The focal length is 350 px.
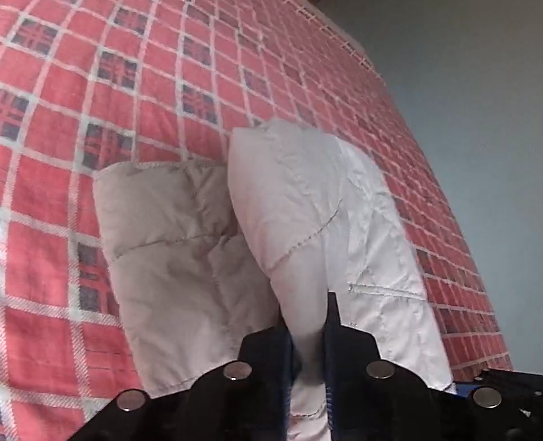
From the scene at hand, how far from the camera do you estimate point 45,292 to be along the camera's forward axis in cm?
16.2

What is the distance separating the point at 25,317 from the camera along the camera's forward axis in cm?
14.7

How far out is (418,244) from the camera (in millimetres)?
536

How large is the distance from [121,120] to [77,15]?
156 millimetres

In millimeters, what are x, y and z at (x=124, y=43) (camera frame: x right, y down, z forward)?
(-158, -183, 308)

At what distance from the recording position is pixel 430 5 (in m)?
1.562

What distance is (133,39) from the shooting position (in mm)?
320

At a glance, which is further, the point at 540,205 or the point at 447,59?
the point at 447,59

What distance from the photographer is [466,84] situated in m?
1.323

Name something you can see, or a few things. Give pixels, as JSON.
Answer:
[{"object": "beige quilted jacket", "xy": [335, 225]}]

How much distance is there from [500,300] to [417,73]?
3.900 feet

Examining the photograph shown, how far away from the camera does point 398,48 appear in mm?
1699

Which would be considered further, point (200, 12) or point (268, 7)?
point (268, 7)

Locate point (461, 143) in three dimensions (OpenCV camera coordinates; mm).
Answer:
(811, -331, 1305)

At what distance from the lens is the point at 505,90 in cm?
116.1

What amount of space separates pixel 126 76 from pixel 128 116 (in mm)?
55

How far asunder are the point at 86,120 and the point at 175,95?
0.356ft

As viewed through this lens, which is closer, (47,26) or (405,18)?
(47,26)
